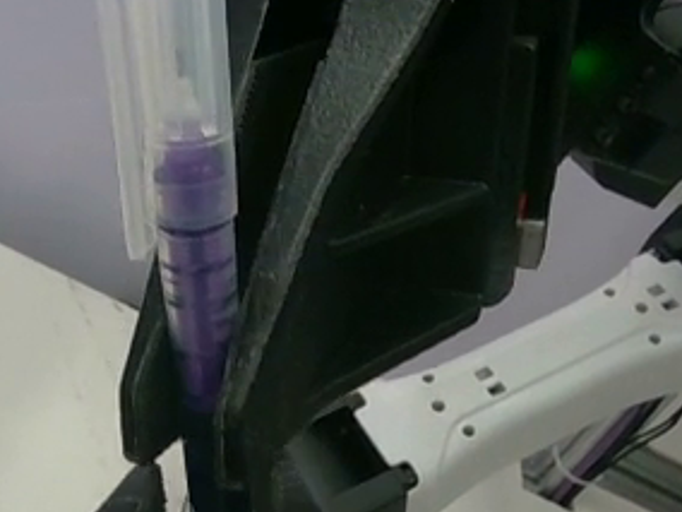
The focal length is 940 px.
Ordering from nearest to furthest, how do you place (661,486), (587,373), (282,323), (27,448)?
(282,323) → (587,373) → (27,448) → (661,486)

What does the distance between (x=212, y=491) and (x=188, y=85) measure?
0.186ft

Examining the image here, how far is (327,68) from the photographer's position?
0.141 metres

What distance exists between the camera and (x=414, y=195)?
0.538ft

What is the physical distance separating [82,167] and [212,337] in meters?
0.605

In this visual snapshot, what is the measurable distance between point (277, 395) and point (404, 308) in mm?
41

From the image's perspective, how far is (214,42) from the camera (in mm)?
120

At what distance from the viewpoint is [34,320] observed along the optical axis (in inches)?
24.56

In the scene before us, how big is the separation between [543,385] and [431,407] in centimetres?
5.5

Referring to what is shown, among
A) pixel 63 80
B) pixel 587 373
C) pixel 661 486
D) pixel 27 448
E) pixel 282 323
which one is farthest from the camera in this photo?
pixel 661 486

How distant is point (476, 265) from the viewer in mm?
175

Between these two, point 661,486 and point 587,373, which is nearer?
point 587,373

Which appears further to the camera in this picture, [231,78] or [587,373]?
[587,373]

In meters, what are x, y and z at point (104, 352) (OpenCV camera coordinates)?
(-0.164, 0.066, 0.634)

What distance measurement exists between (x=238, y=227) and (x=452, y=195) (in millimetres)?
42

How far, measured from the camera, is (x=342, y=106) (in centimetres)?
13.9

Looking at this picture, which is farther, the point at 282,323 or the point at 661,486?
the point at 661,486

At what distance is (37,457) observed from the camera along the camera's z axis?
1.722 feet

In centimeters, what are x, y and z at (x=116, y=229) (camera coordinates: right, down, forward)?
(-17.4, -2.0, 71.9)

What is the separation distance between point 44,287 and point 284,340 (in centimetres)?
56.4

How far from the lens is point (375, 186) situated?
15.5 centimetres

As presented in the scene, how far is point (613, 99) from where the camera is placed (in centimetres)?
28.1

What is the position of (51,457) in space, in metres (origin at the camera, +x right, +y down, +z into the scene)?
(-0.171, 0.118, 0.531)
